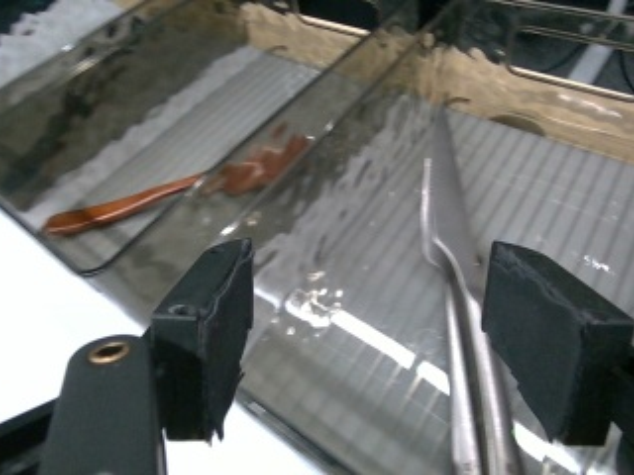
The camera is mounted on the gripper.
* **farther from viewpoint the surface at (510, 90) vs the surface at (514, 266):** The surface at (510, 90).
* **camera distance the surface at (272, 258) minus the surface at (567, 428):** 0.138 m.
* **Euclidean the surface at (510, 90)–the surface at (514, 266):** 0.234 m.
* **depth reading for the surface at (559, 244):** 0.229 m.
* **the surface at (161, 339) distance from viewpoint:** 0.069 m.
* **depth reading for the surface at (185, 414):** 0.071 m.
